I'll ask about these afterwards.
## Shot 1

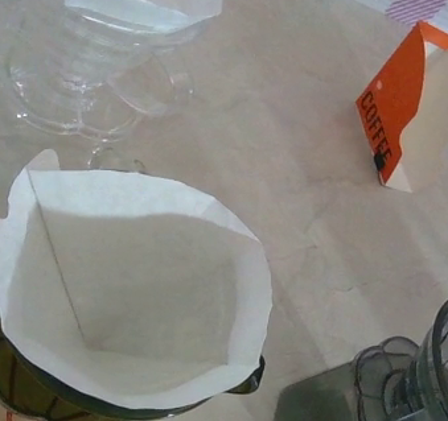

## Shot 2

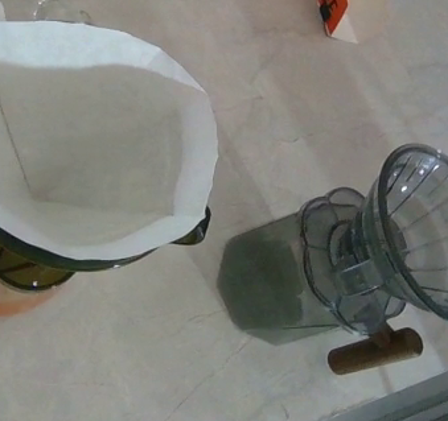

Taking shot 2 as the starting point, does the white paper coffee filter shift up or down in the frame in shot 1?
down
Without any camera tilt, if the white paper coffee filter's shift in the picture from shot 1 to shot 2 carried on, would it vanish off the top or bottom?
top
